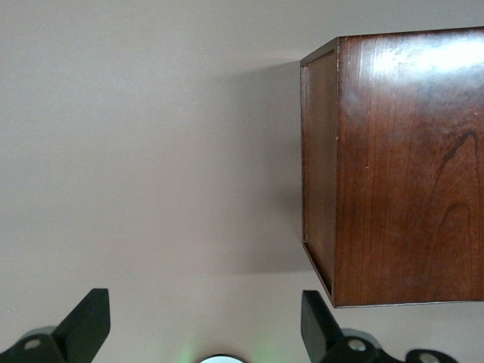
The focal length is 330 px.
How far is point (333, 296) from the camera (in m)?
0.441
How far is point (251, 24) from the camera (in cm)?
55.6
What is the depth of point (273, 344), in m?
0.705
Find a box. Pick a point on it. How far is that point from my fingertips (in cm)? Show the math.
Where the fingertips would meet: at (205, 308), depth ≈ 16.4 cm
Box: at (401, 164), depth ≈ 39.4 cm
Ahead = object depth − fingertip depth = 39.4 − 16.4 = 23.0 cm
Right of the fingertips ≈ 22.3 cm
Down from the fingertips ≈ -8.7 cm
Straight-line distance = √(ahead² + right² + down²) = √(23.0² + 22.3² + (-8.7)²) = 33.2 cm
